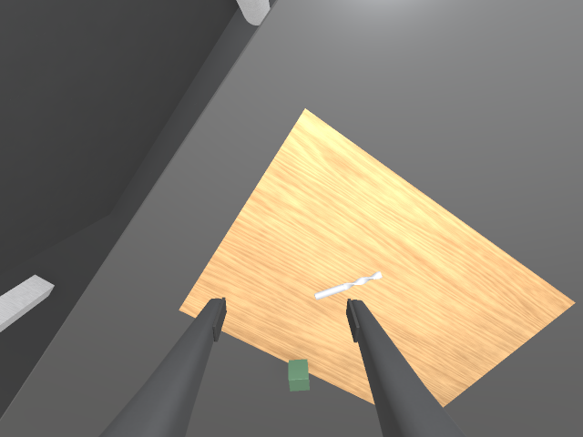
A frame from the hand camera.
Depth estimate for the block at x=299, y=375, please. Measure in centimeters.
34.7

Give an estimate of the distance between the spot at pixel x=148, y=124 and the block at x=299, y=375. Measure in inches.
34.4

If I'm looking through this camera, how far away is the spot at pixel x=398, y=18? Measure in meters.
0.230

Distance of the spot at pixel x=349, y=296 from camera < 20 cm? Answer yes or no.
no

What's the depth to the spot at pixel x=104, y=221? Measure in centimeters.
115.1

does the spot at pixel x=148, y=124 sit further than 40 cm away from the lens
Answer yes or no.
yes

